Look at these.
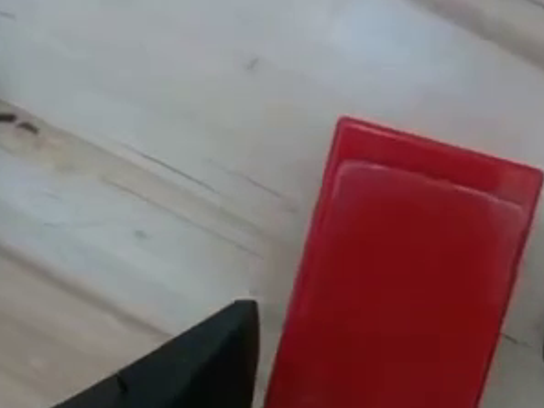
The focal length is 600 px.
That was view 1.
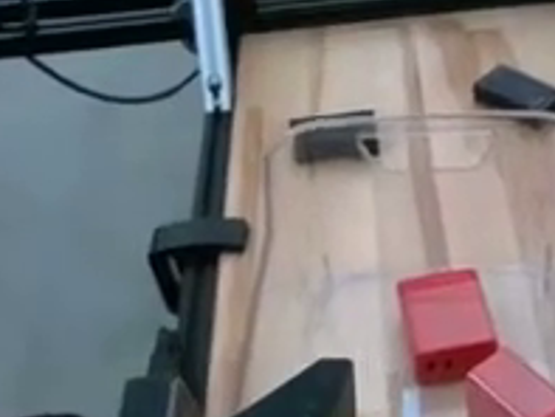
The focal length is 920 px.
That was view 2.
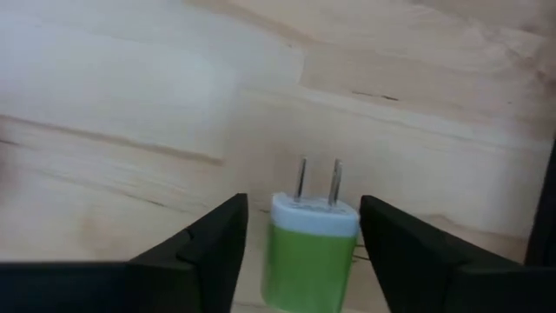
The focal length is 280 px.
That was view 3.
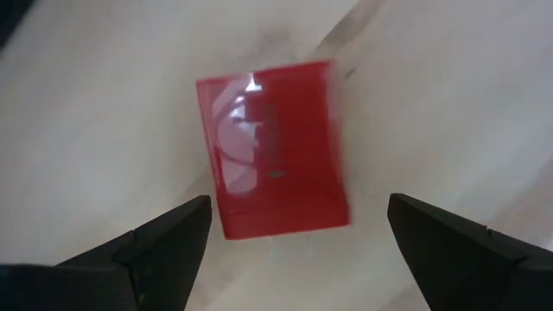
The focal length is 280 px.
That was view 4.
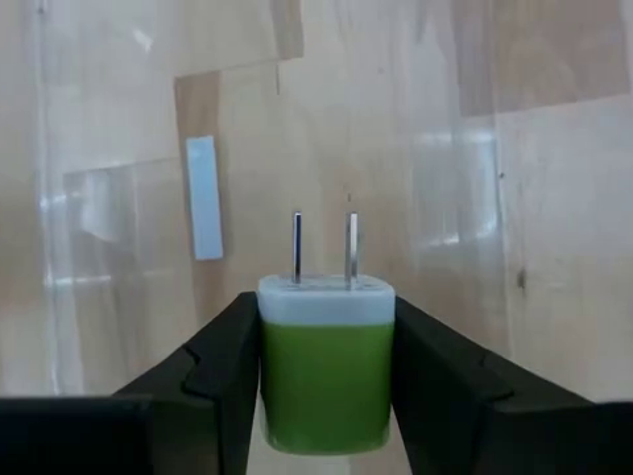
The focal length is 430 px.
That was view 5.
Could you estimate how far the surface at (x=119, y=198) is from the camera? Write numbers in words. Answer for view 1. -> ten centimetres
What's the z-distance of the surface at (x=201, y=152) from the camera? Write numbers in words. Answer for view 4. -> twelve centimetres
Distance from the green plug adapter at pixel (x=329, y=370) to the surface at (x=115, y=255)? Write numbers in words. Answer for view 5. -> nine centimetres
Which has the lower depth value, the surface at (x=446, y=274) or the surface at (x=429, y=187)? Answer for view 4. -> the surface at (x=446, y=274)
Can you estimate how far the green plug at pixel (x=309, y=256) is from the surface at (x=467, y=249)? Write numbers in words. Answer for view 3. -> four centimetres
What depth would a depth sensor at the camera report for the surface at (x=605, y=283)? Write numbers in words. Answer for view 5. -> twelve centimetres
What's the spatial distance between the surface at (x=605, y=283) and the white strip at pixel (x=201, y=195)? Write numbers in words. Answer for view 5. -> twelve centimetres
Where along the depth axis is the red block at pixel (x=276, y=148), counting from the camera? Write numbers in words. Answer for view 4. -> nine centimetres
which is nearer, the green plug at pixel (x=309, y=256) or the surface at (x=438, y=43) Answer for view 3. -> the green plug at pixel (x=309, y=256)
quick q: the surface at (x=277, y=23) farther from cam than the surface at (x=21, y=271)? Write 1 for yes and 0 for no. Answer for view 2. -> 0
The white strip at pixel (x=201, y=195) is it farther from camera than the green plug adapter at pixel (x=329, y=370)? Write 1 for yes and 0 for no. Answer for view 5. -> 1
